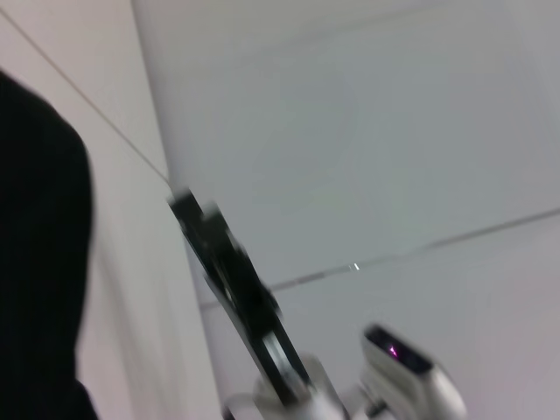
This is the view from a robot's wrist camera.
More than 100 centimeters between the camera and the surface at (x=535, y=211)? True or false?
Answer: False
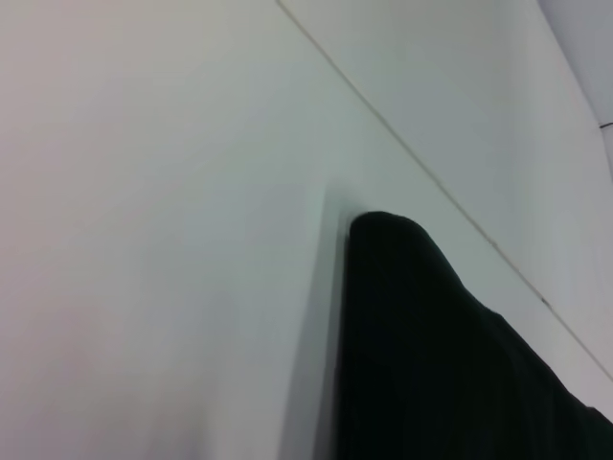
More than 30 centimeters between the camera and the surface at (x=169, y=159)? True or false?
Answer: False
